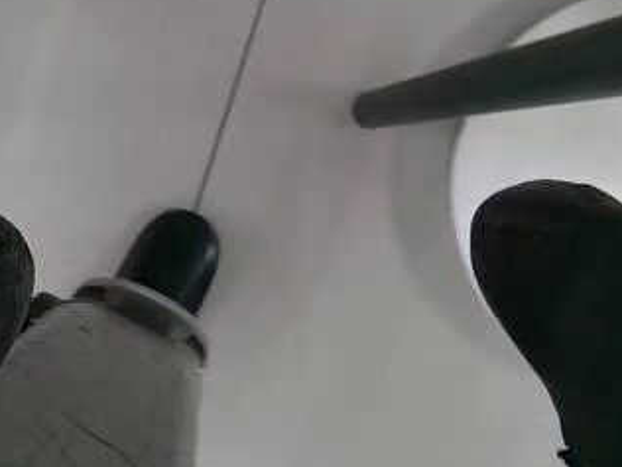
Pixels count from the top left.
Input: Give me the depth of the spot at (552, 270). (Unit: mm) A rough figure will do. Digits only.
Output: 92
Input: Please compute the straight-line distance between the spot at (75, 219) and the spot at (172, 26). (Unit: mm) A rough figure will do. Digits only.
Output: 171
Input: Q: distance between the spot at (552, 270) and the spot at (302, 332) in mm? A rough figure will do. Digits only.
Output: 569
